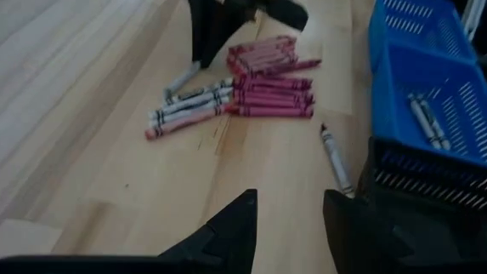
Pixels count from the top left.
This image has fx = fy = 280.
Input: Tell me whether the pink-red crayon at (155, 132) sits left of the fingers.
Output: Yes.
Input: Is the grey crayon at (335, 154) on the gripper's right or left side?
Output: Right.
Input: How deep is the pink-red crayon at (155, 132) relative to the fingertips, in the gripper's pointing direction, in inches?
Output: 5.8 inches.
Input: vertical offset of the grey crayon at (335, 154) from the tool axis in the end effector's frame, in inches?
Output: Down: 1.4 inches.
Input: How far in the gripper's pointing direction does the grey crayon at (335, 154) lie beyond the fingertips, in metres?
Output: 0.158 metres.
